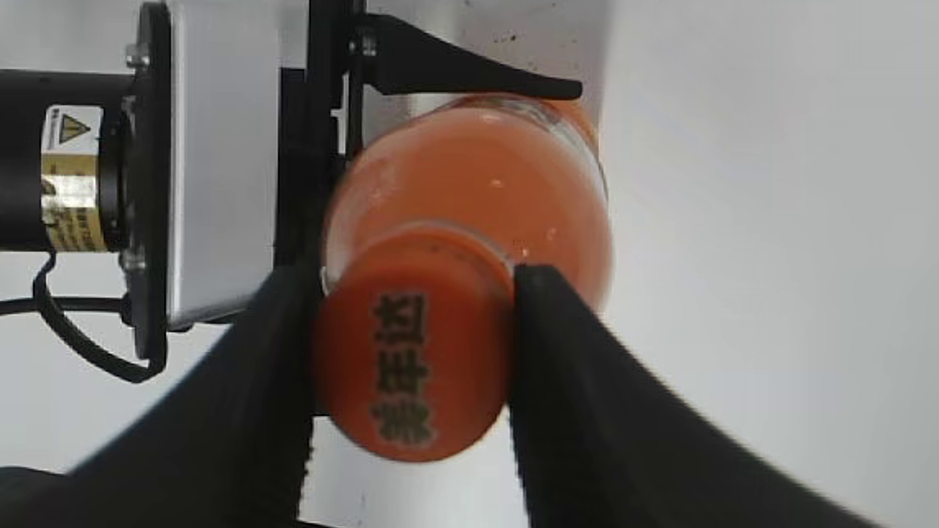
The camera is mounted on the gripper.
Operator: Robot, how far are your fingertips from the cap at column 408, row 361?
Robot: 1.5 centimeters
